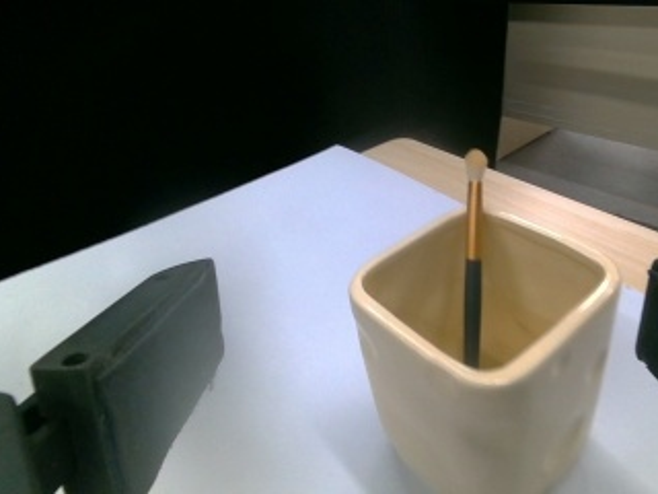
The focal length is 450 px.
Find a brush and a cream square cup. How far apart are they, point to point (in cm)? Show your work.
Brush: at (473, 159), depth ~ 19.8 cm
Cream square cup: at (486, 427), depth ~ 14.3 cm
Difference across the image ~ 9.6 cm
Depth difference = 19.8 - 14.3 = 5.5 cm
Straight-line distance = sqrt(difference across the image**2 + depth difference**2) = sqrt(9.6**2 + 5.5**2) = 11.1 cm
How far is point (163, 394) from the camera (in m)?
0.069
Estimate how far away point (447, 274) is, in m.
0.216
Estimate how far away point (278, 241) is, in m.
0.414
